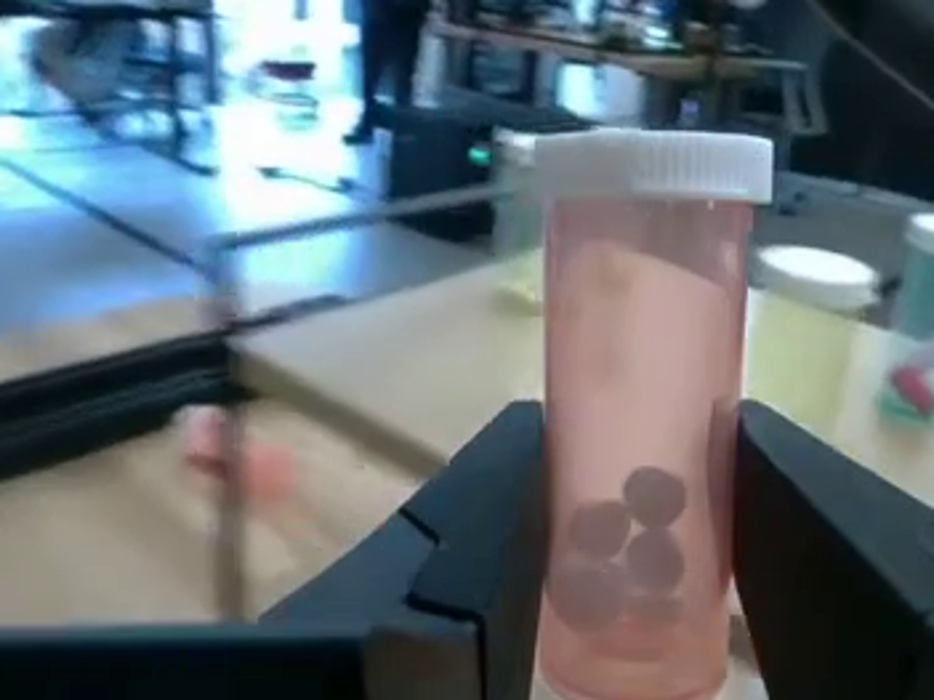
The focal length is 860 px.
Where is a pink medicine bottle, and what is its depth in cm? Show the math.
Location: (658, 195)
Edge pixels: (549, 424), (735, 424)
Apparent size = 735 − 549 = 186 px
Actual size ≈ 2.1 cm
Depth = focal length × actual size ÷ apparent size = 860 × 2.1 ÷ 186 = 9.7 cm
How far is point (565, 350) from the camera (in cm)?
9.7
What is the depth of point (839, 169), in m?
4.111
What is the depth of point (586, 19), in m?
3.680
